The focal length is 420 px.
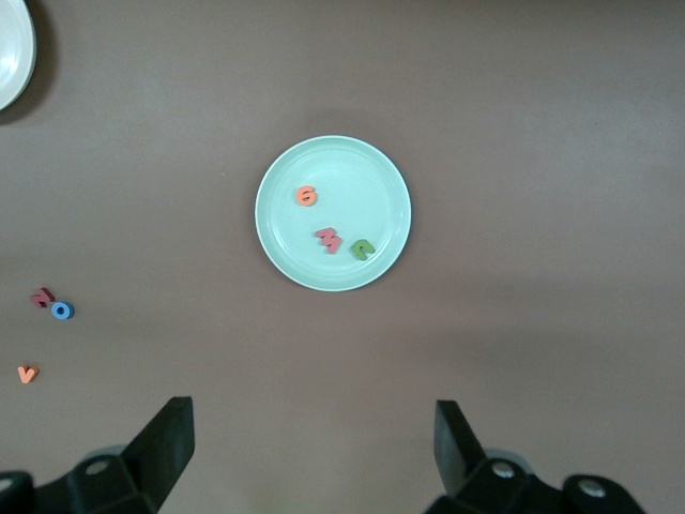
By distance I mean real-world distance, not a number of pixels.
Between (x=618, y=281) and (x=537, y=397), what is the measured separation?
0.200 m

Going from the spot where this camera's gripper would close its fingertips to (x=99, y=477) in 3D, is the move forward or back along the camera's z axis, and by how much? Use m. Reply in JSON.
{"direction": "back", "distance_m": 0.062}

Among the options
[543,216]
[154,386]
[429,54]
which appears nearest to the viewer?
[429,54]

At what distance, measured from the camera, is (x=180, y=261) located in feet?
1.854

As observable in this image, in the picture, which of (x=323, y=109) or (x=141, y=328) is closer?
(x=323, y=109)

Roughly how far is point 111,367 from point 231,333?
0.608 ft

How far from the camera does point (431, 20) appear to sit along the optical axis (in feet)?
1.668

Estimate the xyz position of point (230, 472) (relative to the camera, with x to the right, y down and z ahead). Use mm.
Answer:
(-174, 325, 625)

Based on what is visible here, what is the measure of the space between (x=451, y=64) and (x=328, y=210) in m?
0.240

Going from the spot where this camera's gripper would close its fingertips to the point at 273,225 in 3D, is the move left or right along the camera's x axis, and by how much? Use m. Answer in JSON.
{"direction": "left", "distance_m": 0.083}

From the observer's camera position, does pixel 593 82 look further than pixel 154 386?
No

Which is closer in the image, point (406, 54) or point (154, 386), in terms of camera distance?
point (406, 54)

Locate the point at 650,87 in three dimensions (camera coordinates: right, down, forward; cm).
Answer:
(38.8, -21.8, 52.2)

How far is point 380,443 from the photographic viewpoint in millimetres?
614

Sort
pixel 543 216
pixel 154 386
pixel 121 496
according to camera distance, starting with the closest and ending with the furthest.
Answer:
pixel 121 496, pixel 543 216, pixel 154 386

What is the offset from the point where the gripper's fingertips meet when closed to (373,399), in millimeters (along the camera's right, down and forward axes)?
(51, 145, 437)

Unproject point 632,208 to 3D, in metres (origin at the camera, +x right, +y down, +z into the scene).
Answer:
(0.384, -0.068, 0.550)

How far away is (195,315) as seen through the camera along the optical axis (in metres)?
0.579

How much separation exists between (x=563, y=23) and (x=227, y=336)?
599mm

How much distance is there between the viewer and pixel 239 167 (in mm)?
541

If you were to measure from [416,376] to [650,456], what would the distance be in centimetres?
37.6

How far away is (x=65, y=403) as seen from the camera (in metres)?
0.605

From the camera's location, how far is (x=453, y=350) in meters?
0.587

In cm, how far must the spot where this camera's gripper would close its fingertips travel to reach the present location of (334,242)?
39.6

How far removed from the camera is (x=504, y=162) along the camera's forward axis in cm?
53.9

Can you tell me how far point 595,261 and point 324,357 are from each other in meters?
0.397

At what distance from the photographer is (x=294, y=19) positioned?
0.508 m
